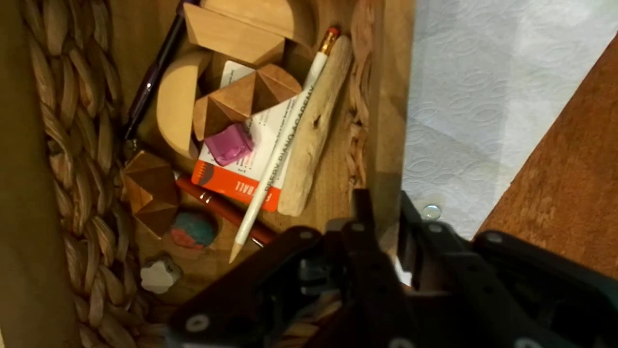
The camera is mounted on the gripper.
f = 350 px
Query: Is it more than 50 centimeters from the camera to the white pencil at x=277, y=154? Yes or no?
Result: No
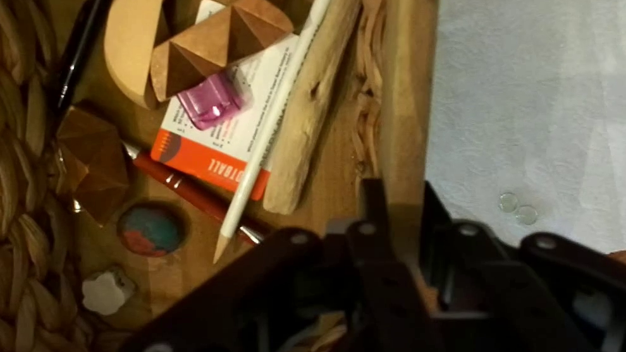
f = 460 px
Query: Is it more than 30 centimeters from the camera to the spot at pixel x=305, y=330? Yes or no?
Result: No
